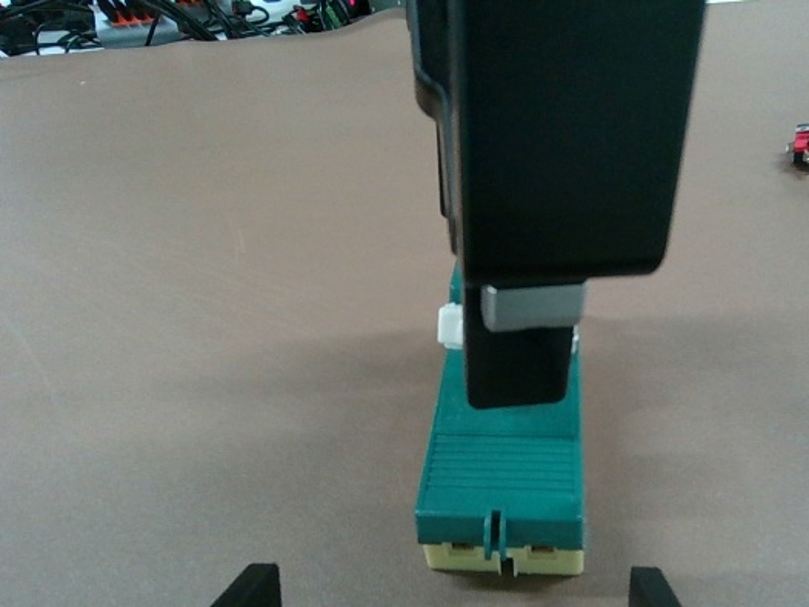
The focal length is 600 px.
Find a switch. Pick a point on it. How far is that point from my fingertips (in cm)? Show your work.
Where the fingertips would meet: pixel (454, 600), depth ≈ 16.4 cm
Switch: pixel (503, 461), depth ≈ 16.0 cm
Ahead = object depth - fingertip depth = 16.0 - 16.4 = -0.4 cm
Right of the fingertips ≈ 1.3 cm
Down from the fingertips ≈ -3.9 cm
Total distance = sqrt(ahead^2 + right^2 + down^2) = sqrt((-0.4)^2 + 1.3^2 + (-3.9)^2) = 4.1 cm
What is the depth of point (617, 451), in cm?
19.7
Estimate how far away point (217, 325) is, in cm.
26.6
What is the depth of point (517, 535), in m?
0.151
